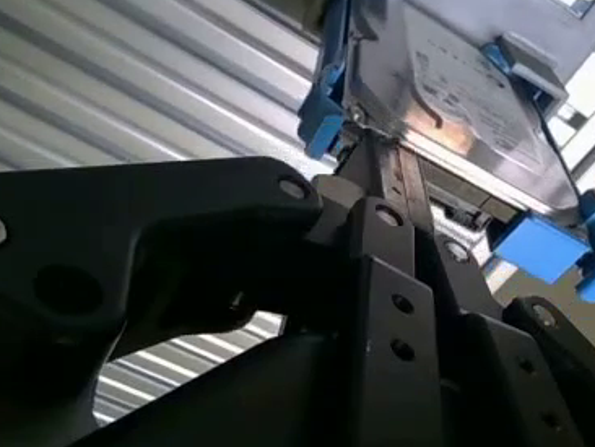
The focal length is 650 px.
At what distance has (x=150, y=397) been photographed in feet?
1.655

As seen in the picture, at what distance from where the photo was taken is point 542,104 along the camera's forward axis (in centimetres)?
29.9

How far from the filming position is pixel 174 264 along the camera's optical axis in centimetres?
9.7

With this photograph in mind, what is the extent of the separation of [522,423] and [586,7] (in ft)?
0.892

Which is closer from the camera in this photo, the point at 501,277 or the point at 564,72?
the point at 564,72

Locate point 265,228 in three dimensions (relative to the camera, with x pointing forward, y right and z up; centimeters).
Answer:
(10.4, -0.5, -0.1)

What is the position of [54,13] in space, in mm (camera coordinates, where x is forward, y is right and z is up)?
(337, -124, 108)

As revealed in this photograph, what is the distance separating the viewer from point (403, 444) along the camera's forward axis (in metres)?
0.070

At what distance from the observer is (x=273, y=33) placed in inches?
13.08

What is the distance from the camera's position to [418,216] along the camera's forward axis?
0.436 ft

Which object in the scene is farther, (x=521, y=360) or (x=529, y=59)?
(x=529, y=59)

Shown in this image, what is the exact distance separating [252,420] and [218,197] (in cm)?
3.6

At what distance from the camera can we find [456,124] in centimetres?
21.4

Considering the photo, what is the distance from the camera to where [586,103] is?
339mm

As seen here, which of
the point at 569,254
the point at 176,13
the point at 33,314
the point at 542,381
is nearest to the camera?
the point at 33,314

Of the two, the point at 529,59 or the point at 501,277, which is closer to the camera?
the point at 529,59

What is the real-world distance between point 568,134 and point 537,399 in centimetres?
30.0

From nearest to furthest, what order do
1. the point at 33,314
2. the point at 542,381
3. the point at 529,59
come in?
the point at 33,314 → the point at 542,381 → the point at 529,59

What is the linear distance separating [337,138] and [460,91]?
0.272ft

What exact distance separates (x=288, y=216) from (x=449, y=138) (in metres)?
0.109

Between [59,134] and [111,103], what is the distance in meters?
0.039

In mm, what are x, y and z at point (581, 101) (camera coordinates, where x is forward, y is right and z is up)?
(338, 156, 67)

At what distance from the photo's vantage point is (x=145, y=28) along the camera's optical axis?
1.106 feet
